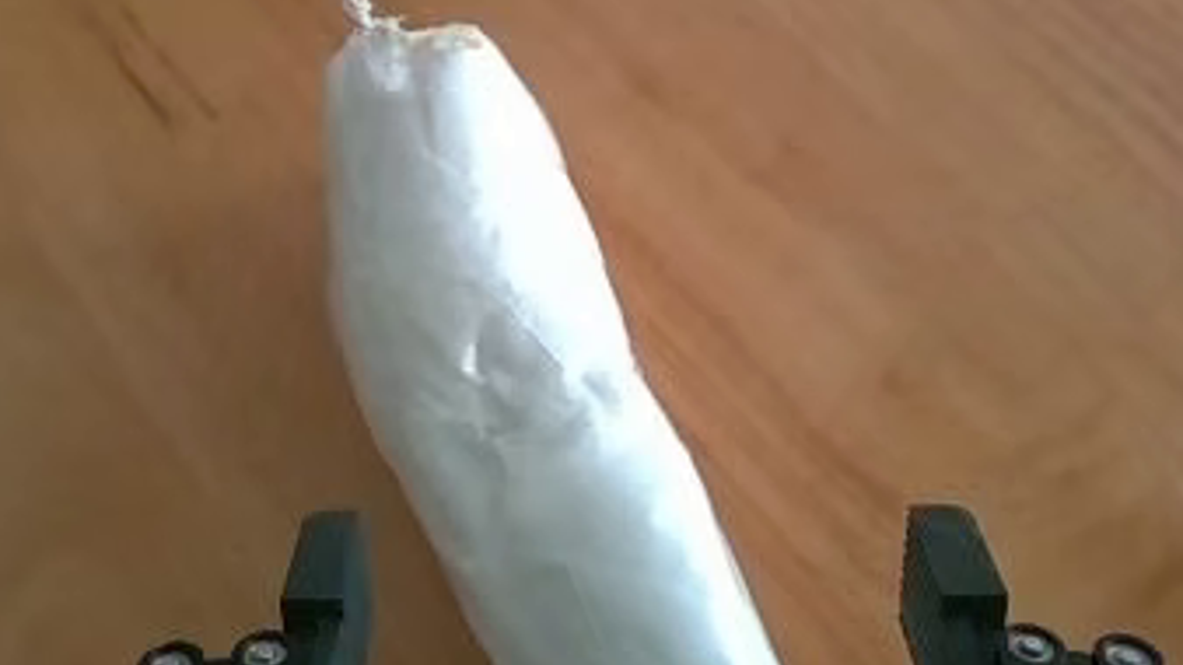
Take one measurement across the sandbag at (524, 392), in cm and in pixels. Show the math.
Physical span ≈ 4.2 cm
Edge pixels: (382, 453), (630, 347)
Span in the image = √((630 − 382)² + (453 − 347)²) = 270 px
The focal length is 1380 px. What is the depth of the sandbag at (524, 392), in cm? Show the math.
Depth = focal length × physical span / span in the image = 1380 × 4.2 / 270 = 21.5 cm
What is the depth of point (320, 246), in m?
0.271
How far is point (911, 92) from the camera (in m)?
0.285
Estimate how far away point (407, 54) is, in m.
0.231
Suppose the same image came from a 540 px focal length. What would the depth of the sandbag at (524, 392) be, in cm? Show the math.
Depth = focal length × physical span / span in the image = 540 × 4.2 / 270 = 8.4 cm
